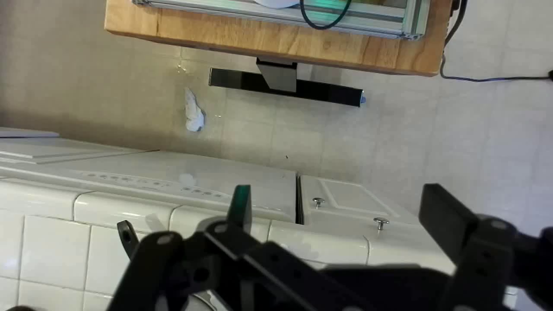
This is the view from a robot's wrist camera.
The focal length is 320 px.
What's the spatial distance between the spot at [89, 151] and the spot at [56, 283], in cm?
55.8 cm

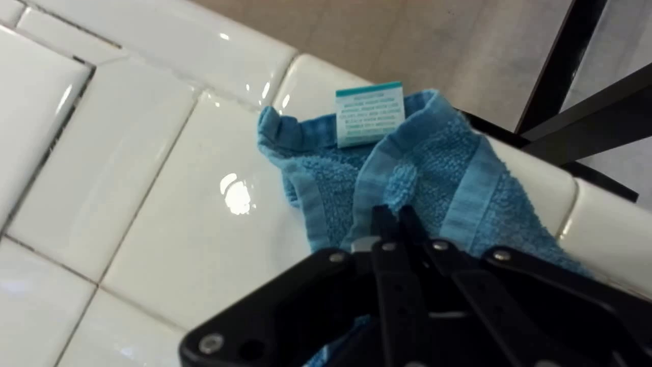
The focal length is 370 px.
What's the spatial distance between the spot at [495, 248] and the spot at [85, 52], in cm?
22.3 cm

